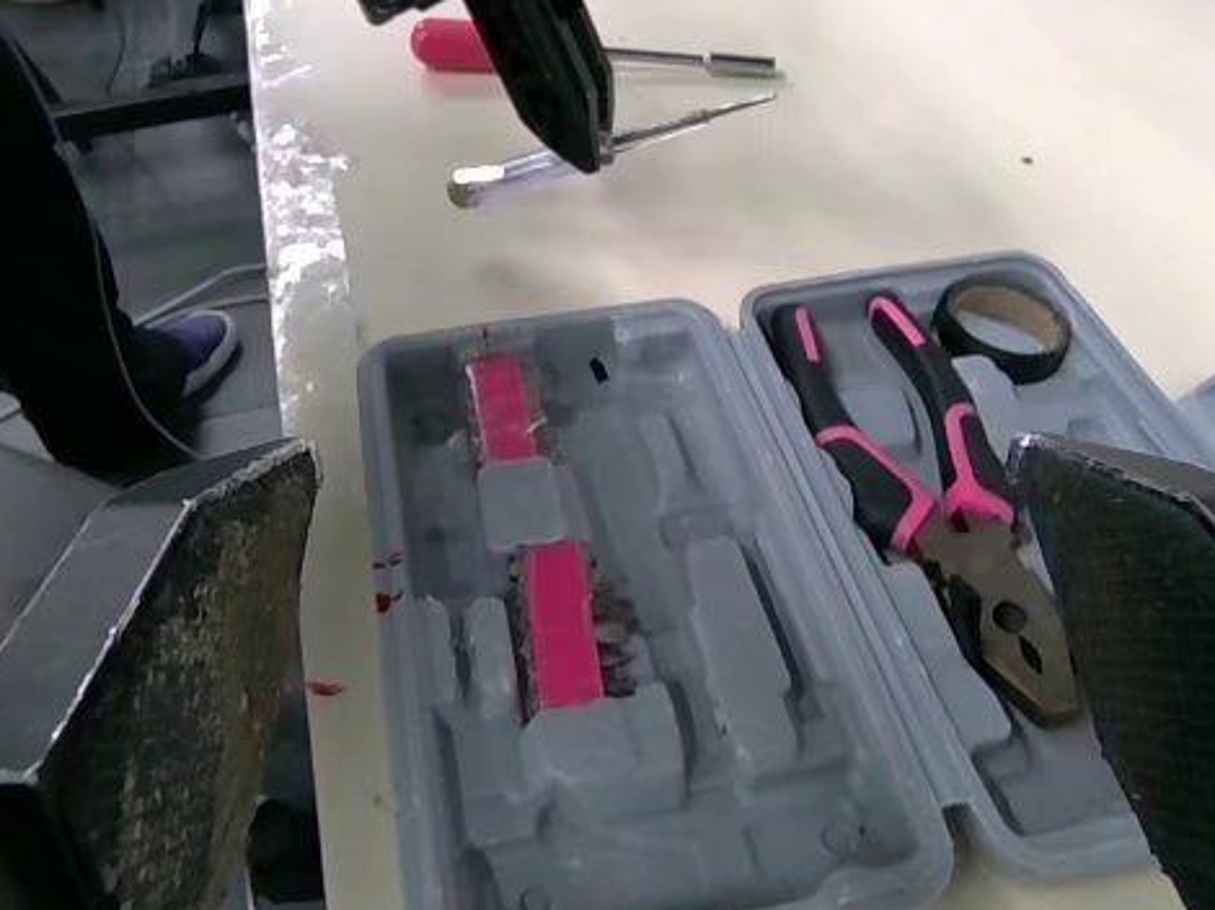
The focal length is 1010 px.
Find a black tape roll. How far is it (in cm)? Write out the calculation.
Position in the image: (991, 298)
Endpoints: (942, 300), (1065, 354)
Size in the image = sqrt((1065 - 942)**2 + (354 - 300)**2) = 134 px
Real size ~ 4.2 cm
Depth = focal length * real size / size in the image = 1010 * 4.2 / 134 = 31.7 cm
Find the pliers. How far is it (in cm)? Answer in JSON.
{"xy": [957, 536], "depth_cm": 27.7}
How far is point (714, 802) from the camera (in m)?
0.240
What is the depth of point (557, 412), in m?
0.323
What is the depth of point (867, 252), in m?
0.383
